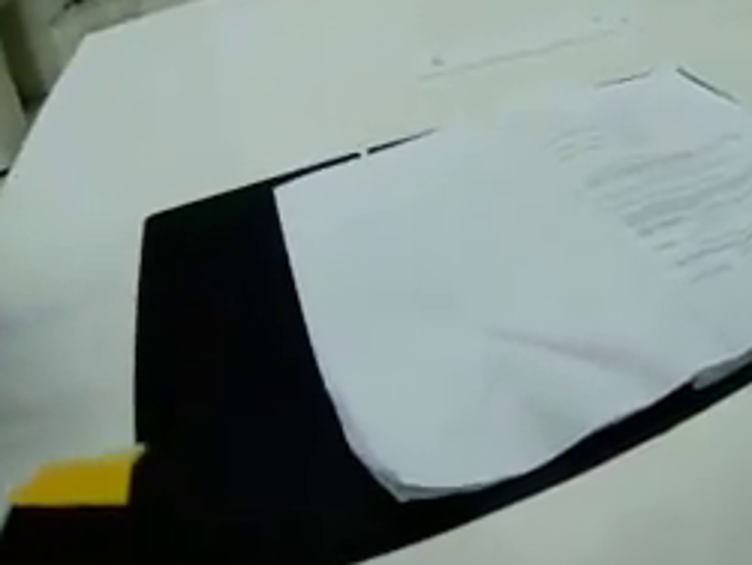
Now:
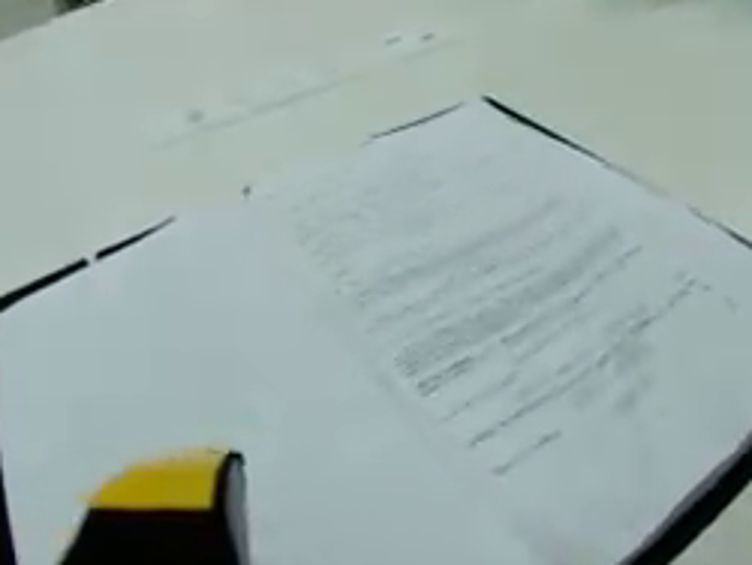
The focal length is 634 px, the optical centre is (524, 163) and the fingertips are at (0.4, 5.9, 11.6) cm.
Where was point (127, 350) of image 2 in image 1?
[410, 209]
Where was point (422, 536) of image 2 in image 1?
[636, 314]
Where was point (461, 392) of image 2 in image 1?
[666, 237]
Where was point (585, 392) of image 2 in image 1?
[747, 246]
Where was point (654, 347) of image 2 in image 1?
out of view
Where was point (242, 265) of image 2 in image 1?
[501, 159]
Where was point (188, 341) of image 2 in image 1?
[462, 203]
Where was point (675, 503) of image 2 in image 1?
out of view
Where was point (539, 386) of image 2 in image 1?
[718, 239]
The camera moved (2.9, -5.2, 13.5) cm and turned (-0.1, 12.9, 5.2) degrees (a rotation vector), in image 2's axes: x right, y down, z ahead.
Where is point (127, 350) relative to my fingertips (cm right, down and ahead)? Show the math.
Same point in image 1: (410, 209)
Lens distortion: too large to triangulate
Depth ≈ 25.4 cm
Right of the camera ≈ -19.2 cm
Down from the camera ≈ 9.0 cm
From the fingertips = (right, down, depth) - fingertips = (-19.2, 9.0, 25.4) - (0.4, 5.9, 11.6) = (-19.6, 3.1, 13.8) cm
Between the fingers? no
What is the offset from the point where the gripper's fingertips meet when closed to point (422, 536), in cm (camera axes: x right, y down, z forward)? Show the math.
Same point in image 1: (636, 314)
Lens distortion: too large to triangulate
Depth ≈ 18.6 cm
Right of the camera ≈ -3.5 cm
Down from the camera ≈ 12.6 cm
From the fingertips = (right, down, depth) - fingertips = (-3.5, 12.6, 18.6) - (0.4, 5.9, 11.6) = (-3.9, 6.7, 7.0) cm
Between the fingers? no
